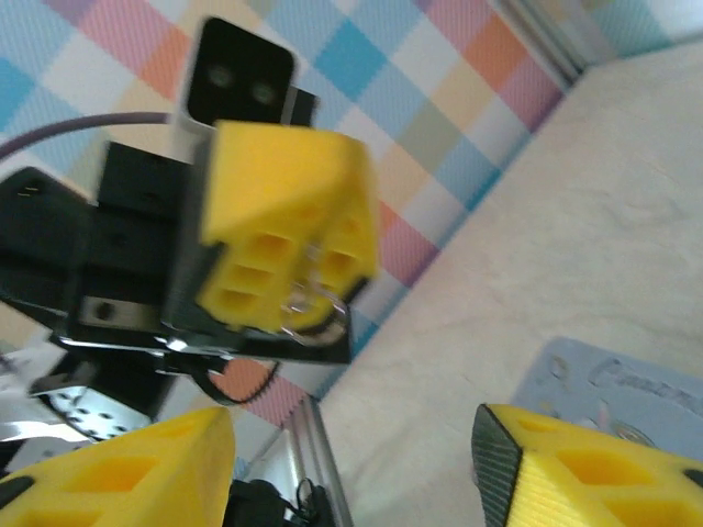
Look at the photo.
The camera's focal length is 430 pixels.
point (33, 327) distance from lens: 599 millimetres.
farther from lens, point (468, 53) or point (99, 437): Point (468, 53).
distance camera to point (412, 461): 479 millimetres.
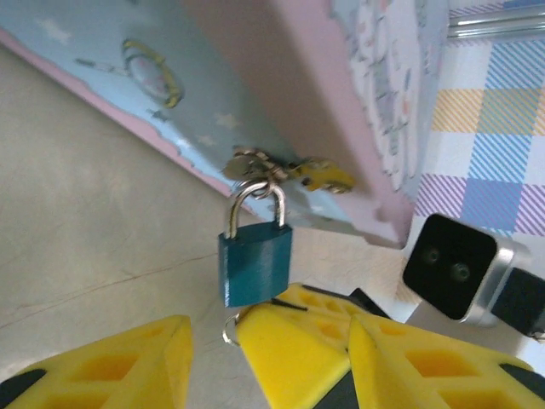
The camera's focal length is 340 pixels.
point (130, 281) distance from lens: 127 millimetres.
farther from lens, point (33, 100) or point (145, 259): Point (145, 259).
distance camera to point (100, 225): 113 millimetres.
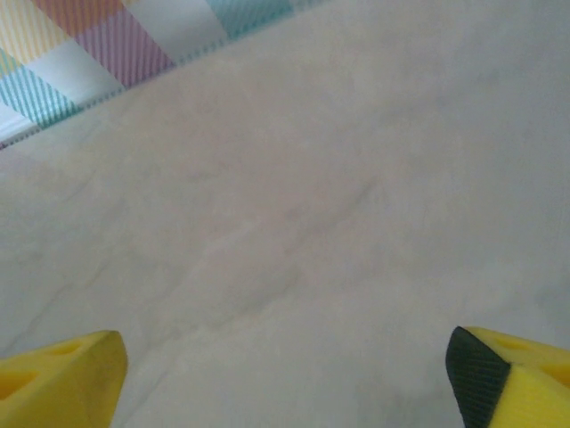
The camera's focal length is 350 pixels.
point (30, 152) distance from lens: 524 millimetres.
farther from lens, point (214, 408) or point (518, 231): Point (214, 408).
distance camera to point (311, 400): 241 millimetres.
